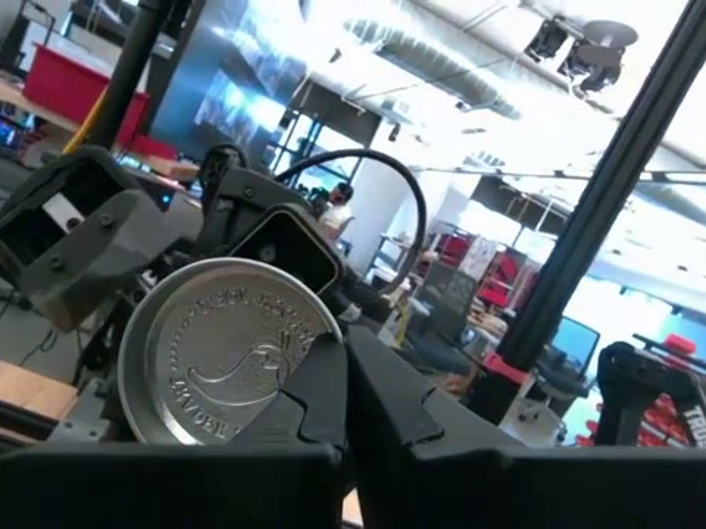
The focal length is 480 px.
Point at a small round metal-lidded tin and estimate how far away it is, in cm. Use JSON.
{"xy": [228, 322], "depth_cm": 10.9}
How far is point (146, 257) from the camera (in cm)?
18.3
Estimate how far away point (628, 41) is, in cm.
328.6
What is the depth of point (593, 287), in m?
4.749
